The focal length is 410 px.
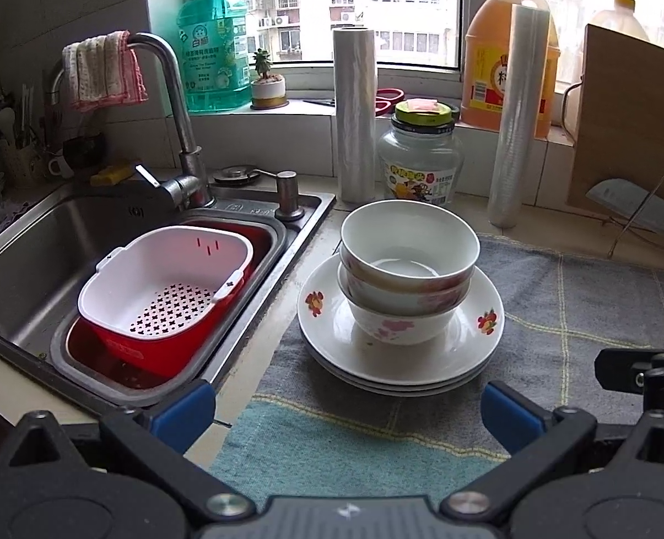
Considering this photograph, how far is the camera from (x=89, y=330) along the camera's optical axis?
0.452m

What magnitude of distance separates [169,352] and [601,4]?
0.789 metres

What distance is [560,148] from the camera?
52.4 cm

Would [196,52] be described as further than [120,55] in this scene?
Yes

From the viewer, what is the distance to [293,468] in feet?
0.941

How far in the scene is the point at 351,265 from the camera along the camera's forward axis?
0.304 metres

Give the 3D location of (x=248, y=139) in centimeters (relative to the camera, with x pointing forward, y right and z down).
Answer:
(69.1, -14.7, -23.0)

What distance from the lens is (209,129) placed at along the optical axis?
2.296 ft

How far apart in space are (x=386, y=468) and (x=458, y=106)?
0.567 metres

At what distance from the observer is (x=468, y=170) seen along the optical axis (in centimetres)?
59.7

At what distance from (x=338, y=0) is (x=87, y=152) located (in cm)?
58.4

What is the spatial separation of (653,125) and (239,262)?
1.929 feet

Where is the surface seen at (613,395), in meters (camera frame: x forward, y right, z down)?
(0.307, 0.264, 0.116)

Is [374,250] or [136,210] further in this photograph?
[136,210]

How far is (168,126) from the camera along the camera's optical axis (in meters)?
0.718

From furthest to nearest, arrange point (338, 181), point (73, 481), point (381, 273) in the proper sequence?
point (338, 181) > point (381, 273) > point (73, 481)

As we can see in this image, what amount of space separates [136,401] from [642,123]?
68.2 cm

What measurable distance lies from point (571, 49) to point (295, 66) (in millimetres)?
487

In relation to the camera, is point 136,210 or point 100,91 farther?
point 136,210

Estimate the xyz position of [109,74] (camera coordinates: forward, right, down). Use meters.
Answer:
(0.456, -0.305, -0.269)

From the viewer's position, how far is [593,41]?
396 millimetres

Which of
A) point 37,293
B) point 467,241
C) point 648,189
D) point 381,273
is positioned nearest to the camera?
point 381,273

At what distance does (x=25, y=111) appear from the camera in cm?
71.5
